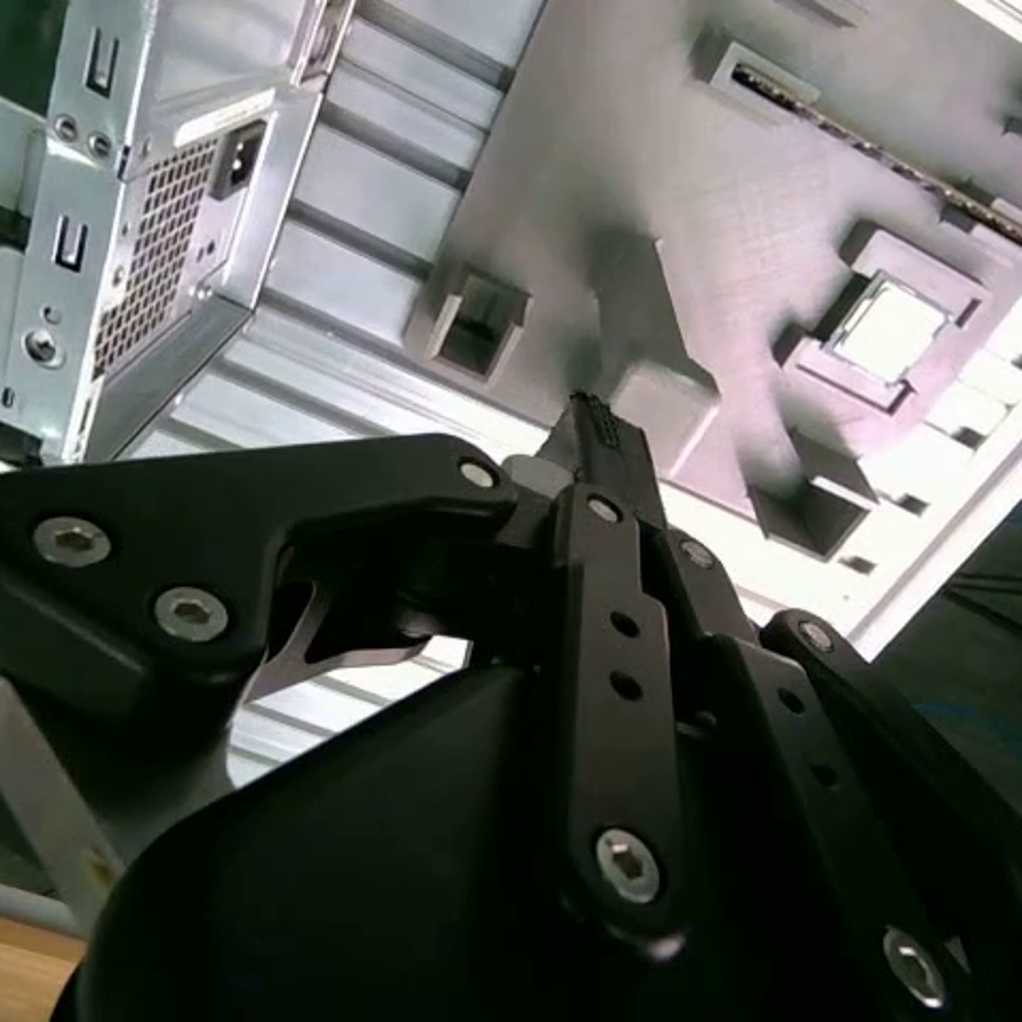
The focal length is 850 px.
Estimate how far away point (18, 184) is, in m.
0.18
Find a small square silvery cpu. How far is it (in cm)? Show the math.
Position in the image: (890, 325)
Endpoints: (862, 369), (914, 291)
Apparent size = √((914 - 862)² + (369 - 291)²) = 94 px
Real size ≈ 3.5 cm
Distance = focal length × real size / apparent size = 850 × 3.5 / 94 = 31.6 cm
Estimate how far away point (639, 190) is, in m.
0.33
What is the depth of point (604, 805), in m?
0.07
